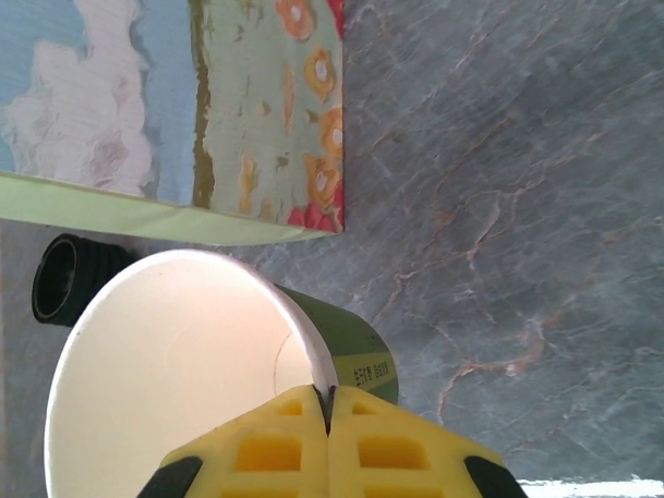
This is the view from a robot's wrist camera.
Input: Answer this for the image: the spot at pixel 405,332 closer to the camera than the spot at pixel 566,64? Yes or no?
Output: No.
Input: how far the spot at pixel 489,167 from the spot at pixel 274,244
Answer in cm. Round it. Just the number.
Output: 17
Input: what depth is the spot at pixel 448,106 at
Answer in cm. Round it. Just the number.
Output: 26
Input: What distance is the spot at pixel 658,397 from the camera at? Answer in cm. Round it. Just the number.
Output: 19
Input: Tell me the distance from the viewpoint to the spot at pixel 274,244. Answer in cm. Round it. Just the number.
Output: 34
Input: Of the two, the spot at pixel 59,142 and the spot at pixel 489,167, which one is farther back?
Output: spot at pixel 489,167
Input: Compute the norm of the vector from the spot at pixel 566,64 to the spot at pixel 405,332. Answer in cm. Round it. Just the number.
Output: 17
